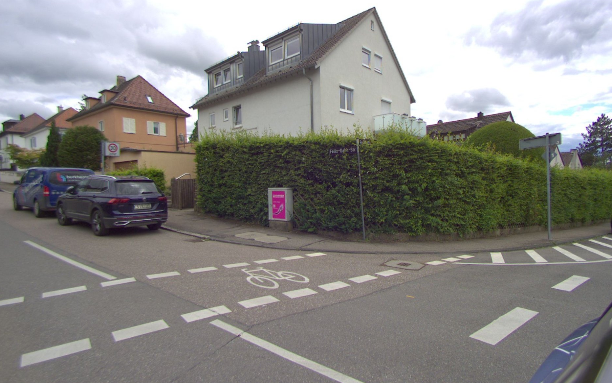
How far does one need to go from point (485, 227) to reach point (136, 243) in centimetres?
1088

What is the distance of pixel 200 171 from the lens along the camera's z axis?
12668mm

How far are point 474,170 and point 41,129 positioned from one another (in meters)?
54.2

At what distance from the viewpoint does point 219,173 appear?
11920 mm

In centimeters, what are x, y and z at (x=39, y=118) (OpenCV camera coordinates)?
(-4998, -1320, 6062)

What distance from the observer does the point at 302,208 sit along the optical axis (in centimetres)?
986

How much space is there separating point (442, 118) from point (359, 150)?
43.2 metres

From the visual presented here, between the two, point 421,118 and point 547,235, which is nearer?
point 547,235

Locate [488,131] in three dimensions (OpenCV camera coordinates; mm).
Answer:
(8571, -2702, 15341)

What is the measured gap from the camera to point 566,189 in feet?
54.0

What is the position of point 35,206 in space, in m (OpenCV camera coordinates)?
(-10.50, 0.57, 12.58)

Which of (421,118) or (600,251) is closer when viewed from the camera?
(600,251)

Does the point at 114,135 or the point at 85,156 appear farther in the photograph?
the point at 114,135

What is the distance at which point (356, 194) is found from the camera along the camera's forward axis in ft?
30.9

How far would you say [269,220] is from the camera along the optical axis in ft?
34.6

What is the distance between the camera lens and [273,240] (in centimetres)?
880

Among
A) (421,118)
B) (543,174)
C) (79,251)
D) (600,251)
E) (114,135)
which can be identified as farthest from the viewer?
(114,135)

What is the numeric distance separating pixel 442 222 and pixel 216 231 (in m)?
6.84

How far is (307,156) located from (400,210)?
314cm

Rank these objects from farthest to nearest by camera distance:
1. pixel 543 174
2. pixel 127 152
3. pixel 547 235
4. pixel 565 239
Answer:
pixel 127 152 > pixel 543 174 > pixel 547 235 > pixel 565 239

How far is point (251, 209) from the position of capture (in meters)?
11.1

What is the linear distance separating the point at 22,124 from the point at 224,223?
68.1 metres

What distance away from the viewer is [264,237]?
30.0 feet
